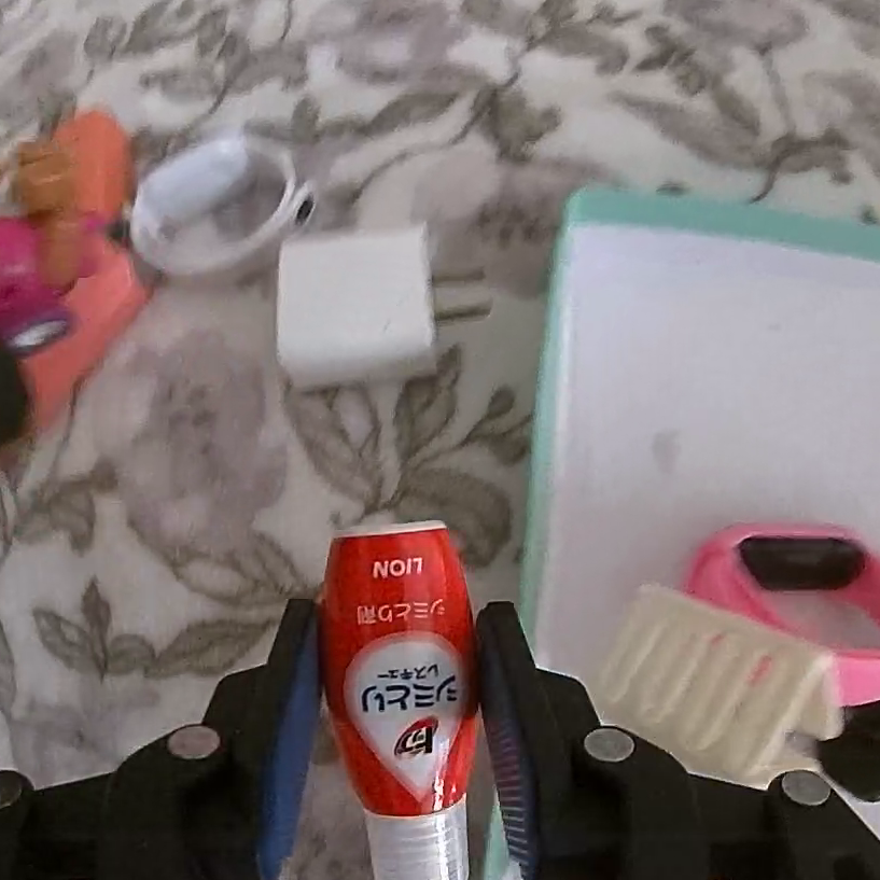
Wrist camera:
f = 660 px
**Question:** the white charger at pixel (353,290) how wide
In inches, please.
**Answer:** roughly 1.6 inches

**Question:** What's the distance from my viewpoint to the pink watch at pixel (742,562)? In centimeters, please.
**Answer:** The depth is 14.1 centimeters.

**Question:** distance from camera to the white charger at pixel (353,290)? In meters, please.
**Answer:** Maybe 0.174 meters.

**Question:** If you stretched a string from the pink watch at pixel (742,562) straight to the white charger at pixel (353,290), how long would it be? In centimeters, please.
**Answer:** Estimated: 12.2 centimeters.

